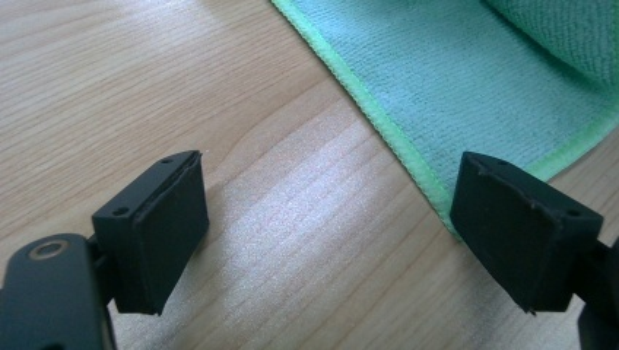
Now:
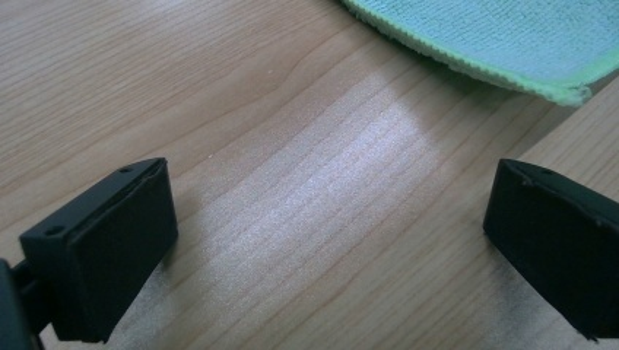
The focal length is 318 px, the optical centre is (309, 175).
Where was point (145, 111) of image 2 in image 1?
[68, 197]
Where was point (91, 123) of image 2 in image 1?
[5, 211]
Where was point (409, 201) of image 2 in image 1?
[348, 304]
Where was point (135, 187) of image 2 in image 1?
on the gripper
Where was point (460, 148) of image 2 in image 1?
[407, 238]
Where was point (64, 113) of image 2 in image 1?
out of view
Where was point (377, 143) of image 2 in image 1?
[317, 234]
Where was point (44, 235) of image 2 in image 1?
on the gripper
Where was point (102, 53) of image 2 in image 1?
[29, 128]
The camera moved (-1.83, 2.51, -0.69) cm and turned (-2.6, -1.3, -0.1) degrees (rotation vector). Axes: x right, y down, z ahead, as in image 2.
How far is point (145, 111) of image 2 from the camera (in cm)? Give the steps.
Same point in image 1: (68, 197)
Lens distortion: small
Without the rotation = (68, 197) rotated by (2.6, 1.3, 0.1) degrees = (80, 182)
Shift in y = 182 − 111 = 71 px
Pixels from centre = 182 − 175 = 7 px
Depth = (focal length × move down − pixels from centre × move ahead) ÷ shift = (318 × 2.51 − 7 × (-0.69)) ÷ 71 = (798.18 − (-4.83)) ÷ 71 = 803.01 ÷ 71 = 11.3 cm
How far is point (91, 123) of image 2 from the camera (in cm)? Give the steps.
Same point in image 1: (5, 211)
Lens distortion: small
Without the rotation = (5, 211) rotated by (2.6, 1.3, 0.1) degrees = (20, 195)
Shift in y = 195 − 123 = 72 px
Pixels from centre = 195 − 175 = 20 px
Depth = (focal length × move down − pixels from centre × move ahead) ÷ shift = (318 × 2.51 − 20 × (-0.69)) ÷ 72 = (798.18 − (-13.8)) ÷ 72 = 811.98 ÷ 72 = 11.3 cm
